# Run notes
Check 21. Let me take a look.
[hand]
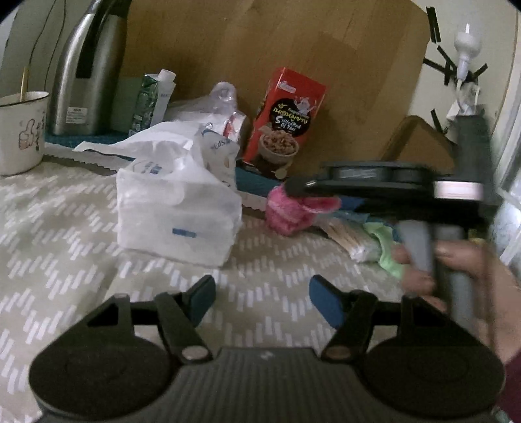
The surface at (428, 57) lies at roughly 0.386 meters from the camera.
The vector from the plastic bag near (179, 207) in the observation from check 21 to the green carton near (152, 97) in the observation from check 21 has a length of 0.275 meters.
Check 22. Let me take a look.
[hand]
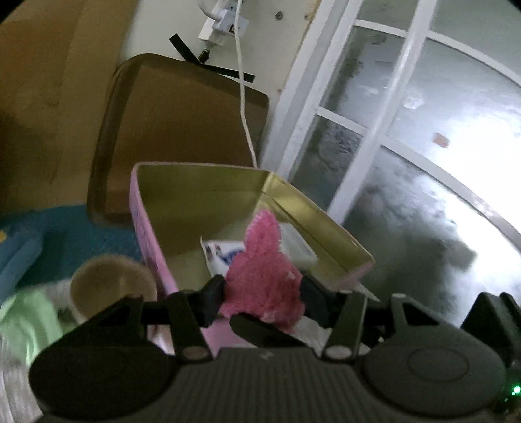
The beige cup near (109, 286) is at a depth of 0.174 meters.
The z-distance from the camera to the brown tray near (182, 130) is 0.402 meters.
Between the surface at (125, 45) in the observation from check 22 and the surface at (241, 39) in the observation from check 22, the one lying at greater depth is the surface at (241, 39) in the observation from check 22.
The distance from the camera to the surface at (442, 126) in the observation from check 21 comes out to 0.482 meters.
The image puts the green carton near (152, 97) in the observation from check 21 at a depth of 0.309 meters.
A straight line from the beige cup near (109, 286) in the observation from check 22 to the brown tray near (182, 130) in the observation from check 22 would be 0.320 meters long.
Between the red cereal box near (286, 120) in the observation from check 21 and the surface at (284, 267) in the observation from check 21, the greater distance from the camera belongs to the red cereal box near (286, 120) in the observation from check 21.
